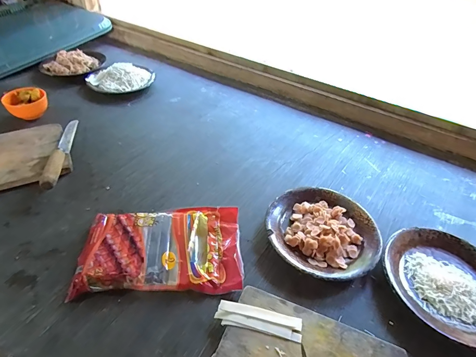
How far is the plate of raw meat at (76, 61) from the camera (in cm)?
91.0
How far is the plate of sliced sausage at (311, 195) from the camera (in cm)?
50.6
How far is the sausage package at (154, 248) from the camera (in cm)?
46.2
